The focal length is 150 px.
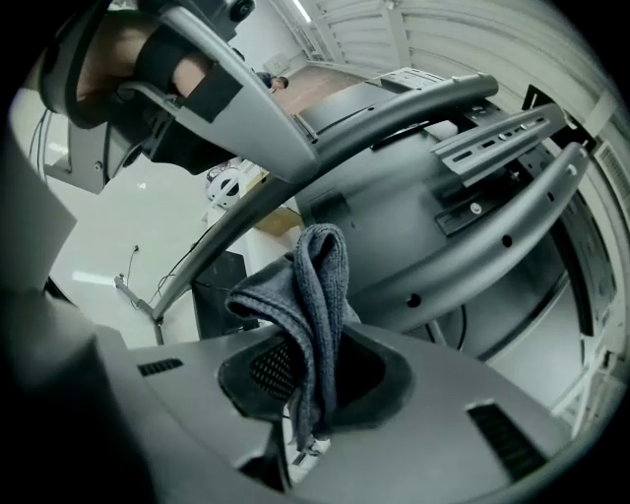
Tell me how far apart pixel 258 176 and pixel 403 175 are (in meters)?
0.886

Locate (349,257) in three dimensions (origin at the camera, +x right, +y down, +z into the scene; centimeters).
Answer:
(4.4, 1.2, 20.3)

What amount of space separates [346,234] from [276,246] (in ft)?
2.388

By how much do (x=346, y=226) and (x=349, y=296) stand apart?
0.330 feet

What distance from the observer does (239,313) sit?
90mm

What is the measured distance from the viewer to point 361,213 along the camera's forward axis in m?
0.215

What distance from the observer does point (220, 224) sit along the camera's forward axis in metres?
0.238

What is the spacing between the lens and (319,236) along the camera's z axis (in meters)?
0.086

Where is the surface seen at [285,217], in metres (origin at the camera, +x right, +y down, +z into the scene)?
(-0.173, -0.171, 0.771)

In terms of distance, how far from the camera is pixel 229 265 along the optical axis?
518 mm

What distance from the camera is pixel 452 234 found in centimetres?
15.5

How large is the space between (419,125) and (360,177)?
0.606 ft

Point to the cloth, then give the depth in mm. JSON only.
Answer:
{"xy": [317, 295], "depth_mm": 77}

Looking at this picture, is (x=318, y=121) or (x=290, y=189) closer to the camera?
(x=290, y=189)

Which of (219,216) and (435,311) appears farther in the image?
(219,216)

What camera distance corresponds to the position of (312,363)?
0.232 ft

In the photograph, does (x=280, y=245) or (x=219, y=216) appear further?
(x=219, y=216)

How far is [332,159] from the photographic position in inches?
7.33
